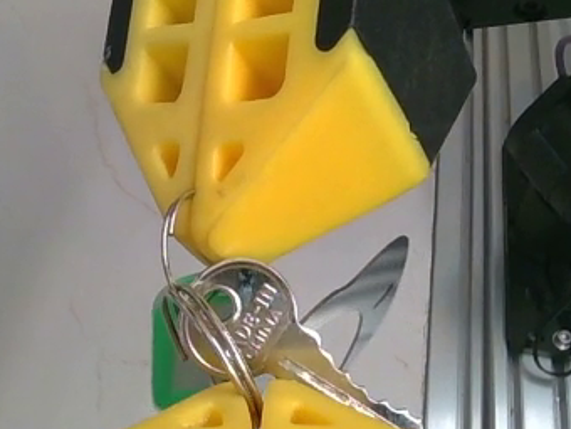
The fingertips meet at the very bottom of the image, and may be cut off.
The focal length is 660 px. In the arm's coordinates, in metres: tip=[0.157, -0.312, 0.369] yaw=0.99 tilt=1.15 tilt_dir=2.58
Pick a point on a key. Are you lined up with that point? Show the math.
Key: at (266, 327)
Where the gripper would land if lowered vertically: below the picture
Gap right in the picture ≈ 0.001 m
Gap up in the picture ≈ 0.016 m
Picture right, in the arm's axes = (cos(yaw), sin(yaw)) = (cos(0.99), sin(0.99)) = (0.549, 0.836)
Picture up, in the arm's axes = (-sin(yaw), cos(yaw)) = (-0.836, 0.549)
Move = gap right × picture right + gap up × picture up = 0.001 × (0.549, 0.836) + 0.016 × (-0.836, 0.549) = (-0.013, 0.010) m
Goal = tip + move = (0.157, -0.312) + (-0.013, 0.010) = (0.144, -0.302) m
Length of the move = √((-0.013)² + 0.010²) = 0.016 m
Lined up (within 0.02 m)? 0.016 < 0.02, so yes
